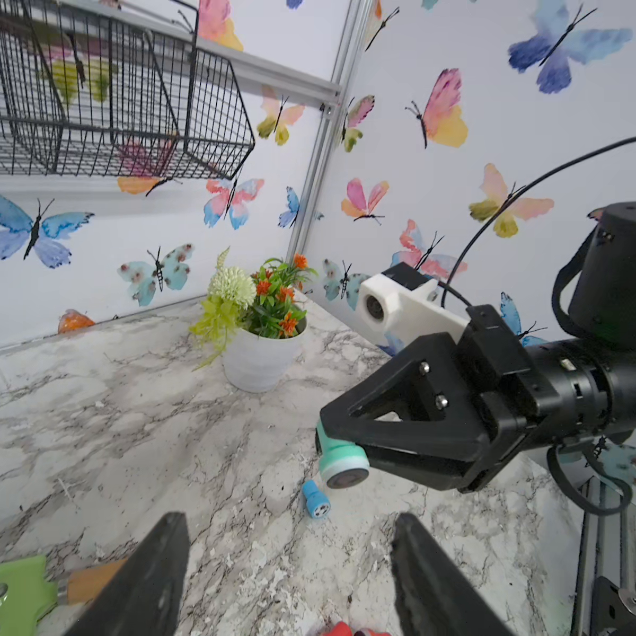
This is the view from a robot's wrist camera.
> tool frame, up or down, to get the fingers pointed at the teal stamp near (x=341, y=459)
down
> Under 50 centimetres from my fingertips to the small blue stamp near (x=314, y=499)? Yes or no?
yes
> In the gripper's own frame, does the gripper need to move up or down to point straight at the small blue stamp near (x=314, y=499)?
down
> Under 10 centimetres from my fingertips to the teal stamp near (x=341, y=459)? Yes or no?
yes
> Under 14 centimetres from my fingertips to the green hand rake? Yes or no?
no
